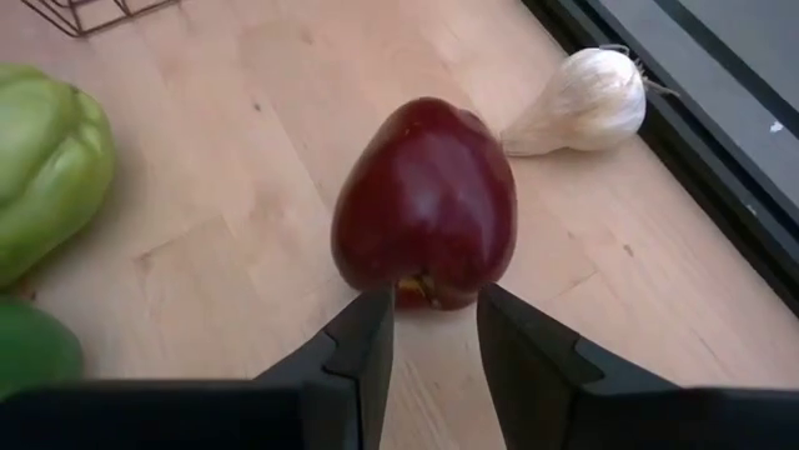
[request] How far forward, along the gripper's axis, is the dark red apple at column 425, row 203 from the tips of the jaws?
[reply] I'd say 3.3 centimeters.
